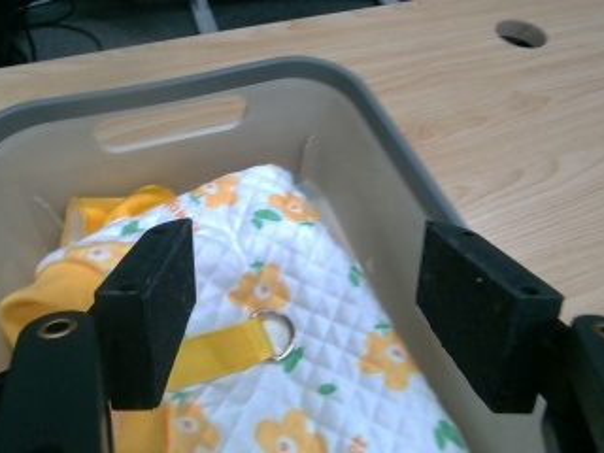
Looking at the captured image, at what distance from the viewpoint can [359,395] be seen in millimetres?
177

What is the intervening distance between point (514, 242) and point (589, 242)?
2.02 inches

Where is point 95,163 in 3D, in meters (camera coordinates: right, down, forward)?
(-0.115, -0.035, 0.218)

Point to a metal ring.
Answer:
(274,335)

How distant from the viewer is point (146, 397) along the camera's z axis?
72mm

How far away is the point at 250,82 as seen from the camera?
0.218 m

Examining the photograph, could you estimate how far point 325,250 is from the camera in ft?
0.688

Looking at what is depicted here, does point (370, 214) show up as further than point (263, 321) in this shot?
Yes

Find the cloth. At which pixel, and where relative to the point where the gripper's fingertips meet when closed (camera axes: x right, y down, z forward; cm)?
[293, 246], offset (-0.5, 0.2, 9.2)

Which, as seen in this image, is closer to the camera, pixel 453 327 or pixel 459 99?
pixel 453 327

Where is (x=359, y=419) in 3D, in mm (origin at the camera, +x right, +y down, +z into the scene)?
(24, 80, 172)

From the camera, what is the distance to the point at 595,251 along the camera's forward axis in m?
0.281

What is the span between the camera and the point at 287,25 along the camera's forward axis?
1.296 feet

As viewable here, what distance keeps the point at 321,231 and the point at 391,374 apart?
3.01 inches

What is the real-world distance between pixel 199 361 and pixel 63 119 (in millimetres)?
135

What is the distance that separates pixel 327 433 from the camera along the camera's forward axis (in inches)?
6.68

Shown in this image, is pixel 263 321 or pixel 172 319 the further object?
pixel 263 321

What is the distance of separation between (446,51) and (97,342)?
0.413 meters

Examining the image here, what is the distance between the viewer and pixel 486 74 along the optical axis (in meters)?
0.379
